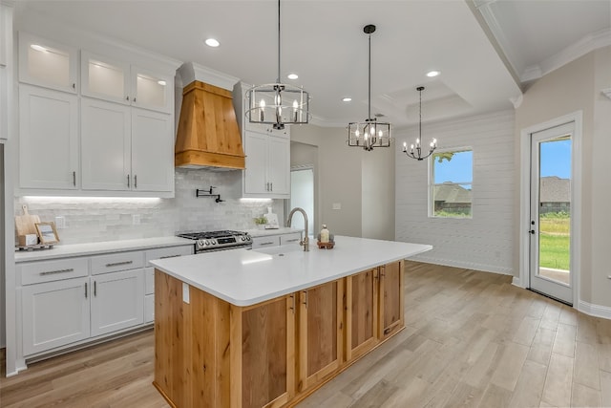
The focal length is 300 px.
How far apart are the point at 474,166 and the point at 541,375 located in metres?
4.15

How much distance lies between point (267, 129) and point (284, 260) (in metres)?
2.83

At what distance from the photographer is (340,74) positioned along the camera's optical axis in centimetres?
386

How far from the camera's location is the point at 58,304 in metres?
2.53

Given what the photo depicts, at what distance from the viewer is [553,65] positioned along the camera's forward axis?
393 centimetres

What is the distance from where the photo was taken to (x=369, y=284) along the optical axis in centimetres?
258

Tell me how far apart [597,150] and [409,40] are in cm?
255

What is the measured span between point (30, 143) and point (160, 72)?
1.47 meters

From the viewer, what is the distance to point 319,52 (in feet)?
10.7

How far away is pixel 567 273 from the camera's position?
13.0 ft

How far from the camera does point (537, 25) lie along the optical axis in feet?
10.5

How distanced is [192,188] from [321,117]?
117 inches

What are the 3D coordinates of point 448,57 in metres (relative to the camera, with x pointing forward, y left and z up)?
(3.35, -1.58, 1.62)

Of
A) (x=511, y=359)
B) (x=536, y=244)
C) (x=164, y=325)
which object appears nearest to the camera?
(x=164, y=325)

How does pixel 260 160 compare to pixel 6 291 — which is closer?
pixel 6 291

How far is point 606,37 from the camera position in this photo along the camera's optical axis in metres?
3.29

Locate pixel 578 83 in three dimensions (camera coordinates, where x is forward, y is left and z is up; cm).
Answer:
(362, -327, 144)

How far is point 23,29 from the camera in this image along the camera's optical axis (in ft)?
8.54

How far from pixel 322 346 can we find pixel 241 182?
2756 millimetres

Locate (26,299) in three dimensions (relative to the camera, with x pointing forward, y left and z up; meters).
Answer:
(2.38, 2.21, -0.75)

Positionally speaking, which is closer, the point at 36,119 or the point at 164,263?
the point at 164,263

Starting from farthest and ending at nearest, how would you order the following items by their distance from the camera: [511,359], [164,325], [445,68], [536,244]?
[536,244] → [445,68] → [511,359] → [164,325]

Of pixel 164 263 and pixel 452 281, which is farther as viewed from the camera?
pixel 452 281
